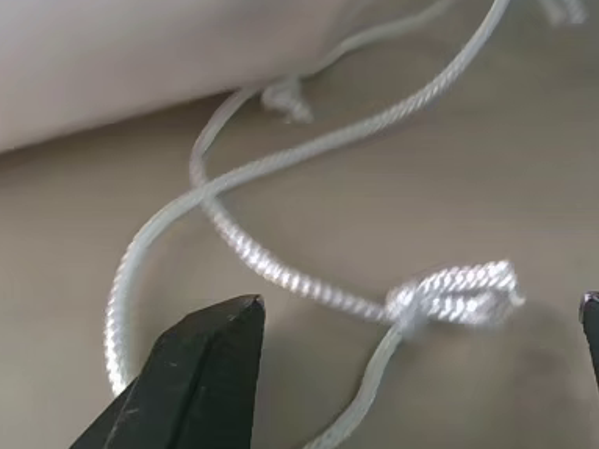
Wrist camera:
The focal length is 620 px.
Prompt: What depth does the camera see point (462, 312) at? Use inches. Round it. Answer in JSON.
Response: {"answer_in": 4}

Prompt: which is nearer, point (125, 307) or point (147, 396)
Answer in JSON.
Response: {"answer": "point (147, 396)"}

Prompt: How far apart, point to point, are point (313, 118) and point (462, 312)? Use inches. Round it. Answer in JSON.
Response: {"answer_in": 2}

